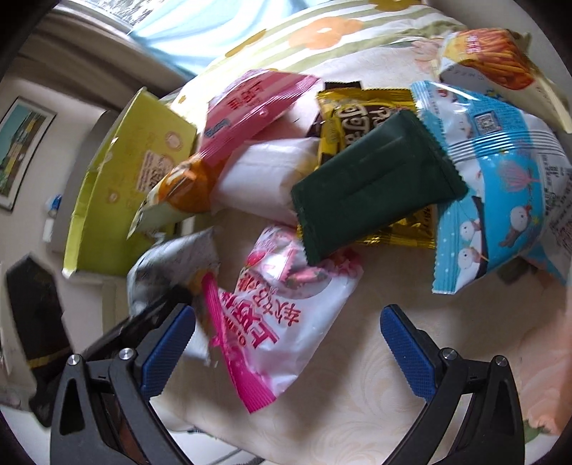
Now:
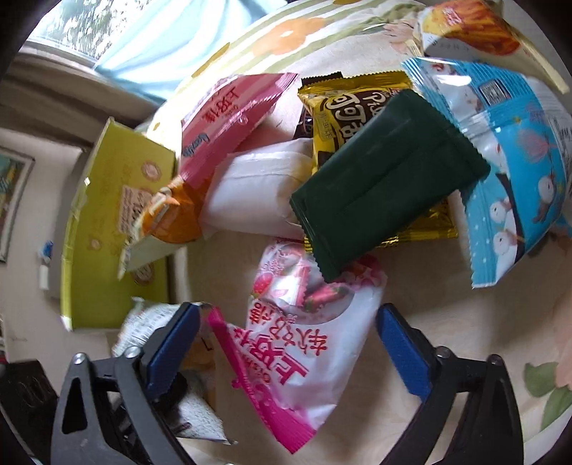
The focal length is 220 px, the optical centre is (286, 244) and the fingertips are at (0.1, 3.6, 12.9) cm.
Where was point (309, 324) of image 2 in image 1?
[287, 298]
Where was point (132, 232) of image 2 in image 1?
[147, 196]
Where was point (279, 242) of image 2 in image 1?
[276, 225]
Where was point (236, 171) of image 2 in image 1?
[250, 157]
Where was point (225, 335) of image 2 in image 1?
[214, 298]
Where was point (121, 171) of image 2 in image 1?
[146, 136]
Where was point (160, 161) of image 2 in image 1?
[182, 134]
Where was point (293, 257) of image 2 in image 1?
[286, 240]
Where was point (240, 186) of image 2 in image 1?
[251, 172]
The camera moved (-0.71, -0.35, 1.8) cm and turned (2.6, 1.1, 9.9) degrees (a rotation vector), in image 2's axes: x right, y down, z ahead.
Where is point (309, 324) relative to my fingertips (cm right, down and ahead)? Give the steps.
In image 1: (287, 298)
Lens distortion: small
With the camera's turn undone = (287, 298) rotated by (-2.6, -1.1, -9.9) degrees = (293, 308)
Parallax in x = 293 - 309 = -16 px
Pixels from centre = 293 - 286 = 7 px
Depth = (focal length × move right - pixels from centre × move ahead) / parallax = (220 × (-0.71) - 7 × 1.8) / (-16) = (-156.2 - 12.6) / (-16) = -168.8 / (-16) = 10.6 cm
Right of the camera ≈ 1.2 cm
Down from the camera ≈ 4.1 cm
Offset = (right, down, depth) - fingertips = (1.2, 4.1, 10.6) - (0.1, 3.6, 12.9) = (1.1, 0.5, -2.3) cm
Between the fingers? yes
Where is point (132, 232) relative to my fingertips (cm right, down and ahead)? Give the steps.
In image 1: (147, 196)
Lens distortion: too large to triangulate
Estimated depth ≈ 14.0 cm
Right of the camera ≈ -12.0 cm
Down from the camera ≈ -0.9 cm
Offset = (right, down, depth) - fingertips = (-12.0, -0.9, 14.0) - (0.1, 3.6, 12.9) = (-12.1, -4.5, 1.1) cm
Between the fingers? no
